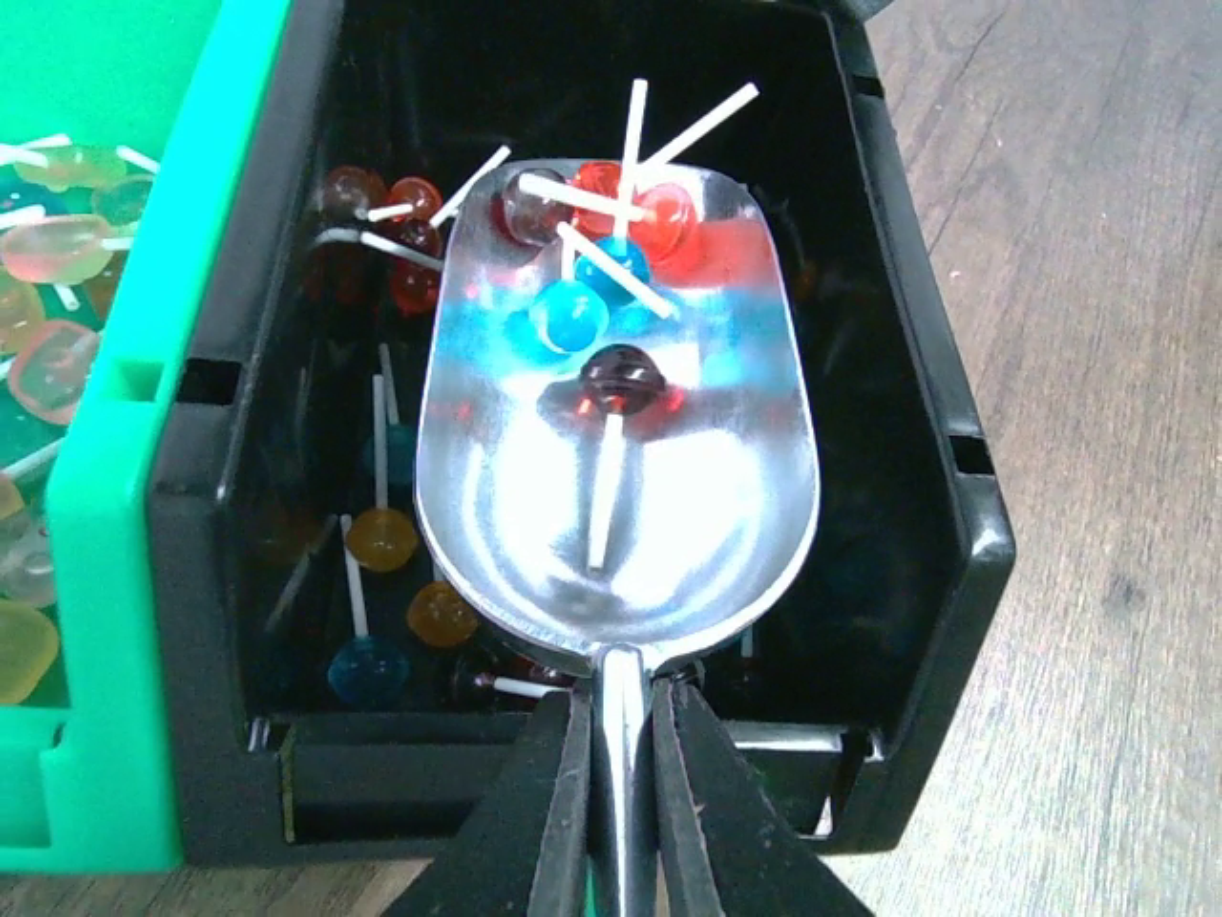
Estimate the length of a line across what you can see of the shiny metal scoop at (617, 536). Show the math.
True span ≈ 5.2 cm
Endpoints: (424, 536), (812, 536)
Span in the image = 812 - 424 = 388 px
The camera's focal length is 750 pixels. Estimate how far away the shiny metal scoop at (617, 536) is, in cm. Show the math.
Distance = focal length × true span / span in the image = 750 × 5.2 / 388 = 10.1 cm
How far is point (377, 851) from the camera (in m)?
0.12
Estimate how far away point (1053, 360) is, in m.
0.24
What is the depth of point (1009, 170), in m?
0.29
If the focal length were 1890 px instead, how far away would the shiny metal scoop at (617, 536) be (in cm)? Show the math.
Distance = focal length × true span / span in the image = 1890 × 5.2 / 388 = 25.3 cm
